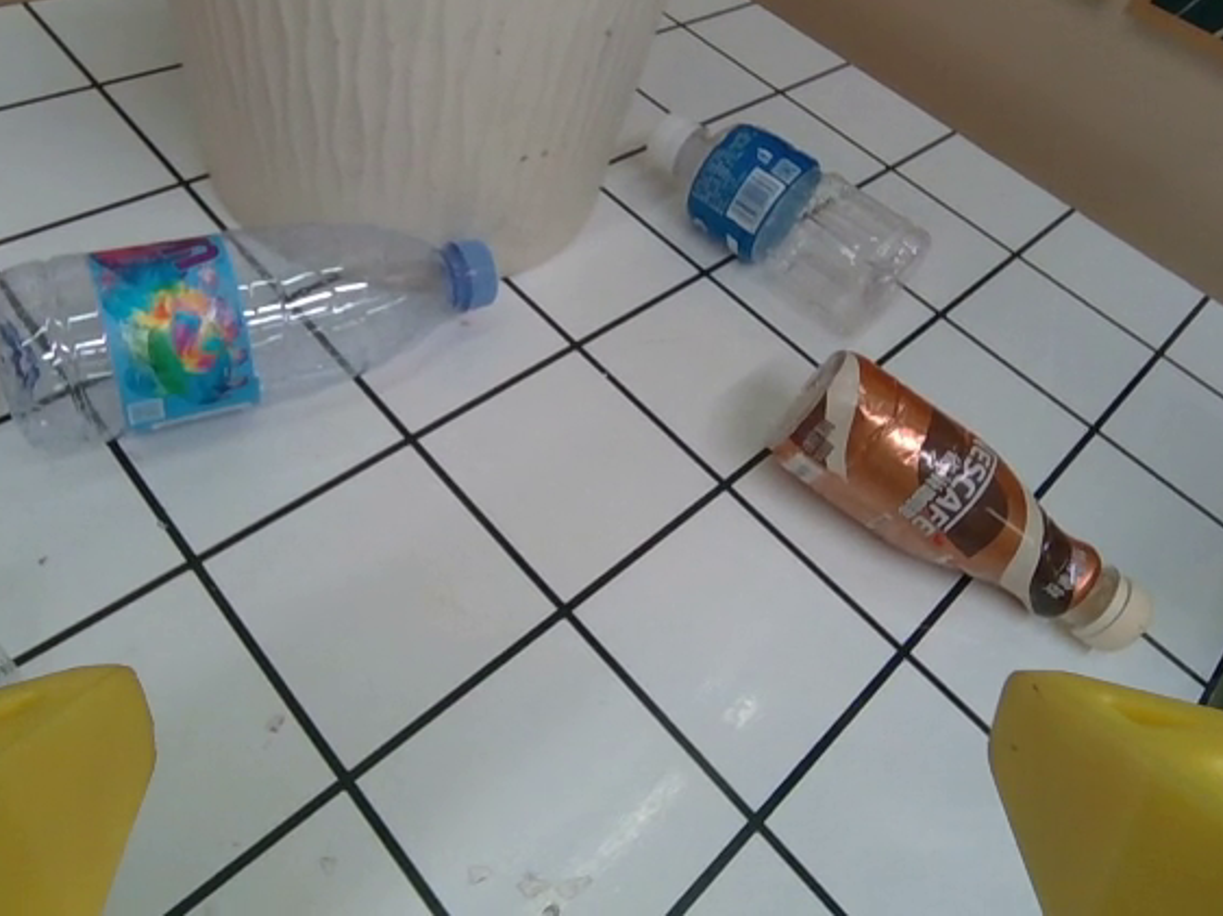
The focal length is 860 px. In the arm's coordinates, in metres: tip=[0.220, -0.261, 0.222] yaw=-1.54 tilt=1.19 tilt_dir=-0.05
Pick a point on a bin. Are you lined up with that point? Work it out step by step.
Bin: pixel (423, 48)
Spot straight below the gripper: below the image
Offset right in the image ≈ -0.042 m
Offset up in the image ≈ 0.272 m
Image right, in the arm's axes = (cos(yaw), sin(yaw)) = (cos(-1.54), sin(-1.54)) = (0.031, -1.000)
Image up, in the arm's axes = (-sin(yaw), cos(yaw)) = (1.000, 0.031)
Move = offset right × image right + offset up × image up = -0.042 × (0.031, -1.000) + 0.272 × (1.000, 0.031) = (0.271, 0.050) m
New position = tip + move = (0.220, -0.261) + (0.271, 0.050) = (0.491, -0.211) m
Distance to move = √(0.271² + 0.050²) = 0.276 m
Lined up (within 0.02 m)? 0.276 ≥ 0.02, so no
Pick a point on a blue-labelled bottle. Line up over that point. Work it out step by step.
Blue-labelled bottle: pixel (771, 199)
Spot straight below the gripper: below the image
Offset right in the image ≈ 0.137 m
Offset up in the image ≈ 0.336 m
Image right, in the arm's axes = (cos(yaw), sin(yaw)) = (cos(-1.54), sin(-1.54)) = (0.031, -1.000)
Image up, in the arm's axes = (-sin(yaw), cos(yaw)) = (1.000, 0.031)
Move = offset right × image right + offset up × image up = 0.137 × (0.031, -1.000) + 0.336 × (1.000, 0.031) = (0.340, -0.127) m
New position = tip + move = (0.220, -0.261) + (0.340, -0.127) = (0.560, -0.388) m
Distance to move = √(0.340² + (-0.127)²) = 0.363 m
Lined up before the move (within 0.02 m)? 0.363 ≥ 0.02, so no
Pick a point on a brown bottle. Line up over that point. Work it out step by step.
Brown bottle: pixel (947, 492)
Spot straight below the gripper: below the image
Offset right in the image ≈ 0.186 m
Offset up in the image ≈ 0.162 m
Image right, in the arm's axes = (cos(yaw), sin(yaw)) = (cos(-1.54), sin(-1.54)) = (0.031, -1.000)
Image up, in the arm's axes = (-sin(yaw), cos(yaw)) = (1.000, 0.031)
Move = offset right × image right + offset up × image up = 0.186 × (0.031, -1.000) + 0.162 × (1.000, 0.031) = (0.168, -0.181) m
New position = tip + move = (0.220, -0.261) + (0.168, -0.181) = (0.388, -0.442) m
Distance to move = √(0.168² + (-0.181)²) = 0.247 m
Lined up before the move (within 0.02 m)? 0.247 ≥ 0.02, so no
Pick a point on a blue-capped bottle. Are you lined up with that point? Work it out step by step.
Blue-capped bottle: pixel (149, 329)
Spot straight below the gripper: below the image
Offset right in the image ≈ -0.122 m
Offset up in the image ≈ 0.181 m
Image right, in the arm's axes = (cos(yaw), sin(yaw)) = (cos(-1.54), sin(-1.54)) = (0.031, -1.000)
Image up, in the arm's axes = (-sin(yaw), cos(yaw)) = (1.000, 0.031)
Move = offset right × image right + offset up × image up = -0.122 × (0.031, -1.000) + 0.181 × (1.000, 0.031) = (0.177, 0.128) m
New position = tip + move = (0.220, -0.261) + (0.177, 0.128) = (0.397, -0.133) m
Distance to move = √(0.177² + 0.128²) = 0.218 m
Lined up (within 0.02 m)? 0.218 ≥ 0.02, so no
